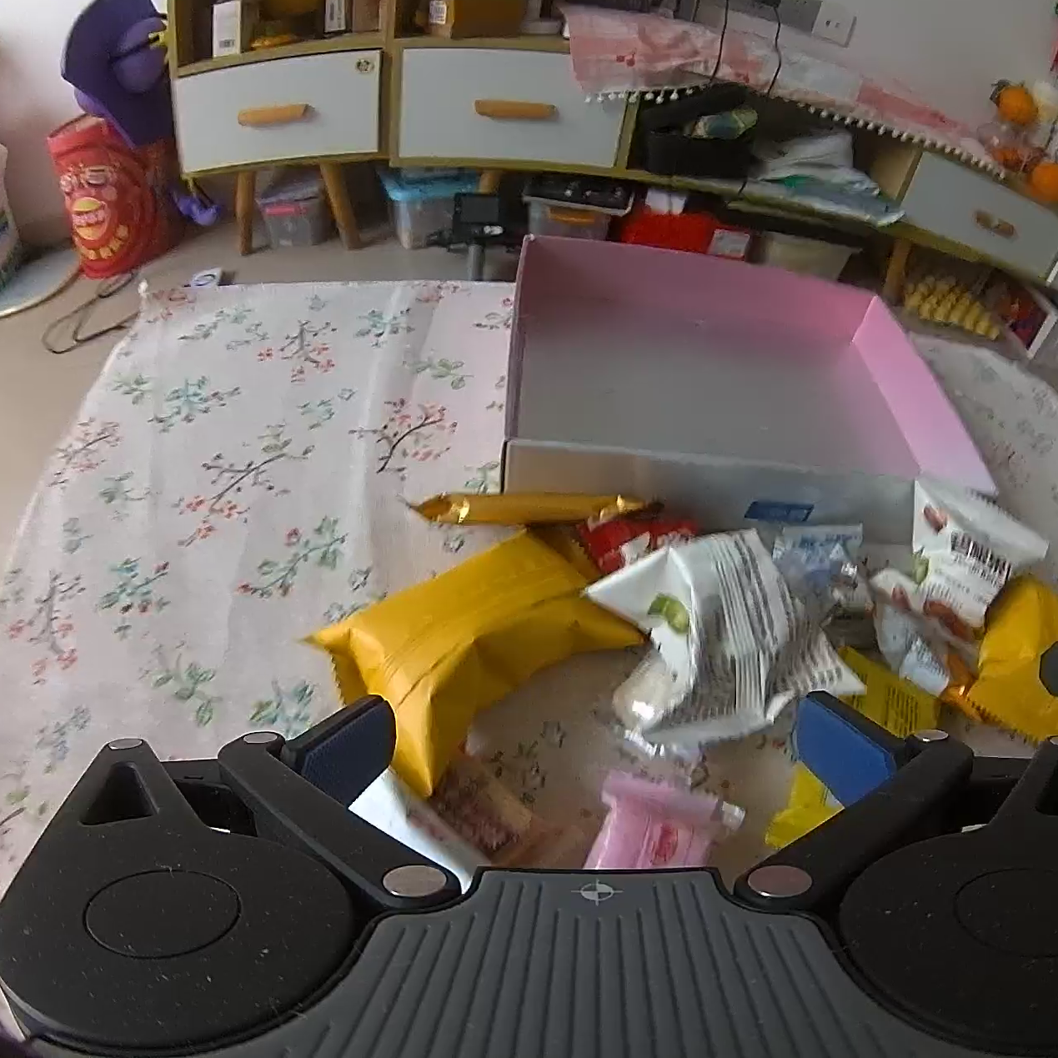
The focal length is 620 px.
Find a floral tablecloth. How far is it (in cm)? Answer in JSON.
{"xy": [206, 458], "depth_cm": 26.5}
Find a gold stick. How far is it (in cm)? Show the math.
Location: (531, 507)
Endpoints: (413, 508), (644, 508)
Size in pixels = 644 - 413 = 231 px
Real size ~ 8.5 cm
Distance from the camera = focal length * real size / size in pixels = 620 * 8.5 / 231 = 22.8 cm
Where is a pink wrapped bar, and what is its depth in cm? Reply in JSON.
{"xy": [655, 824], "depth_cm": 18.0}
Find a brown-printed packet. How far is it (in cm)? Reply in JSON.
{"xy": [478, 809], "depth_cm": 17.8}
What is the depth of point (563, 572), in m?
0.22
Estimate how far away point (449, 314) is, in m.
0.36
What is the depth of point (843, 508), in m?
0.27
